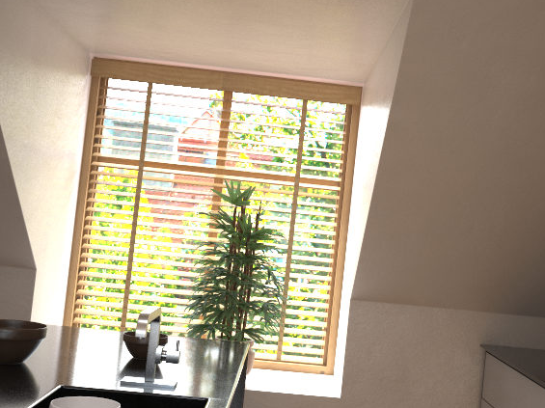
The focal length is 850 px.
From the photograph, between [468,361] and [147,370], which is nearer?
[147,370]

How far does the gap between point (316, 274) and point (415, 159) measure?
5.09 ft

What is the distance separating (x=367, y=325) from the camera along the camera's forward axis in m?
4.01

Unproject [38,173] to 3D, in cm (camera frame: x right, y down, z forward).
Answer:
(-103, -14, 390)

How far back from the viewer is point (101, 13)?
11.8 ft

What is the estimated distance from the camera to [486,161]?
3.25m

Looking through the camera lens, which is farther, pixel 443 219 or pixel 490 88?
pixel 443 219

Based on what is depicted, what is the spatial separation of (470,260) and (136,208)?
1.82m

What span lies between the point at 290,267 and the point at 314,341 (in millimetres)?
419

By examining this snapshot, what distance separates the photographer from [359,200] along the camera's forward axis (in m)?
4.07

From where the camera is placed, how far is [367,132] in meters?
3.97

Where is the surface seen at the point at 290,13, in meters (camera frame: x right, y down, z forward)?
(0.07, -0.72, 3.22)

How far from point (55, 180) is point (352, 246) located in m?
1.46

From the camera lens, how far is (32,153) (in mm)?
3785

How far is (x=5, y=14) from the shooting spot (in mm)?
3270

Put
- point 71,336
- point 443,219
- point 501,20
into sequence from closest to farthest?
1. point 501,20
2. point 71,336
3. point 443,219

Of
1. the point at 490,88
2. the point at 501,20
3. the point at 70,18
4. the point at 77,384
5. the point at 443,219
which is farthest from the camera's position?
the point at 70,18

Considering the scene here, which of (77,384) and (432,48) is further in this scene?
(432,48)

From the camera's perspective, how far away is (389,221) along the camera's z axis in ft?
11.7

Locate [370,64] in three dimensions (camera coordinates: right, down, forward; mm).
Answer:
(465, -661, 4005)

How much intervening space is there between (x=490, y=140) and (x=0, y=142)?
1.89 meters

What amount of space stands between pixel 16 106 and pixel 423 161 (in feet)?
5.37

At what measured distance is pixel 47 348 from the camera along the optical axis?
9.38 ft
